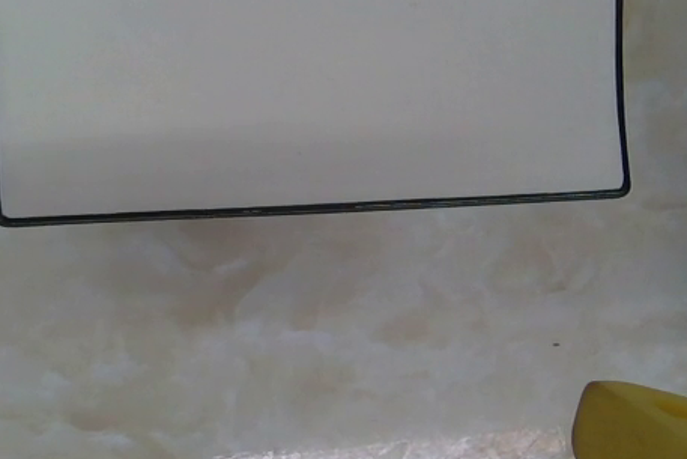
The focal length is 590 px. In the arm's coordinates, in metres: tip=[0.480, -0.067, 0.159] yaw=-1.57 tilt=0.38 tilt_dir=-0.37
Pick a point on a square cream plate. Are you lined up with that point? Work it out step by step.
Square cream plate: pixel (244, 20)
Going straight down, the gripper lands at: (227, 242)
Error right in the picture ≈ 0.003 m
Error up in the picture ≈ 0.080 m
Picture right, in the arm's axes = (cos(yaw), sin(yaw)) = (cos(-1.57), sin(-1.57)) = (0.001, -1.000)
Picture up, in the arm's axes = (-sin(yaw), cos(yaw)) = (1.000, 0.001)
Move = error right × picture right + error up × picture up = 0.003 × (0.001, -1.000) + 0.080 × (1.000, 0.001) = (0.080, -0.003) m
Target = tip + move = (0.480, -0.067) + (0.080, -0.003) = (0.560, -0.070) m
Distance to move = √(0.080² + (-0.003)²) = 0.080 m
Lined up (within 0.02 m)? 0.080 ≥ 0.02, so no
